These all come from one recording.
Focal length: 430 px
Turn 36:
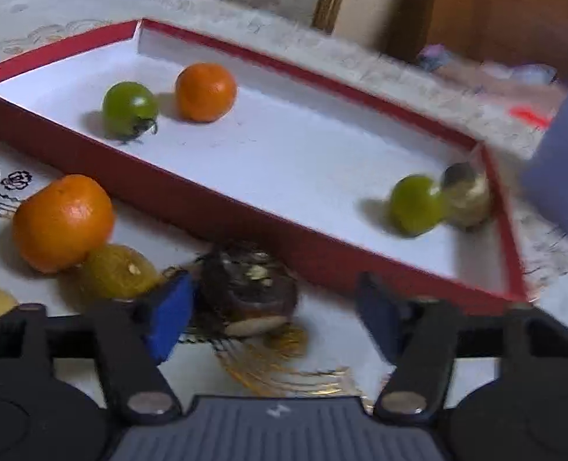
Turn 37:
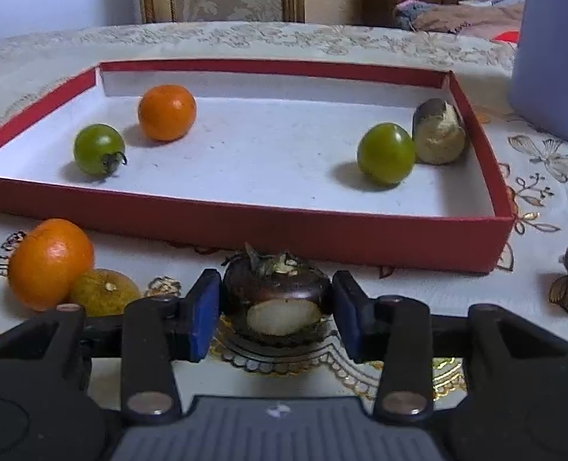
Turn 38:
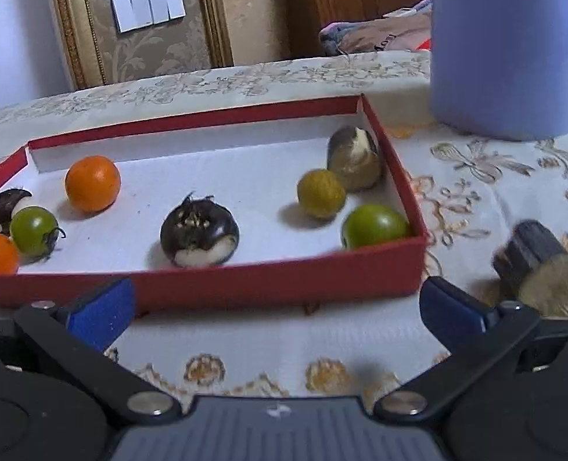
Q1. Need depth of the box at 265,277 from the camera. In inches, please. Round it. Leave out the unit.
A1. 7

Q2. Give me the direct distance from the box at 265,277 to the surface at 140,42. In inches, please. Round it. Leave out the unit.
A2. 35

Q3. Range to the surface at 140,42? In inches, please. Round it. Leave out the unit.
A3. 35

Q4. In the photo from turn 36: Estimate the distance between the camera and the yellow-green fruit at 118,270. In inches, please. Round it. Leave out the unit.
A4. 6

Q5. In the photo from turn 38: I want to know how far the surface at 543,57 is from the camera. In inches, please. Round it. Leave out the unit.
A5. 11

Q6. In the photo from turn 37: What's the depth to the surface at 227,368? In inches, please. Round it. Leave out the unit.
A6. 6

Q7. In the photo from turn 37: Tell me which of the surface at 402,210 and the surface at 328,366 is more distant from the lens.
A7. surface at 402,210

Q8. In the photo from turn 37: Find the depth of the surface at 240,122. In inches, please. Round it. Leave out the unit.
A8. 12

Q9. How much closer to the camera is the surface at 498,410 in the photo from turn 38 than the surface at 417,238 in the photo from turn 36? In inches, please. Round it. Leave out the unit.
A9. 8

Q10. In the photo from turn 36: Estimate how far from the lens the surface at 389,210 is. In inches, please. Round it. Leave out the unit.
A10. 10

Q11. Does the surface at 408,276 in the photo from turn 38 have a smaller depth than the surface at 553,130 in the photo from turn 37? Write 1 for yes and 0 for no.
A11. 1

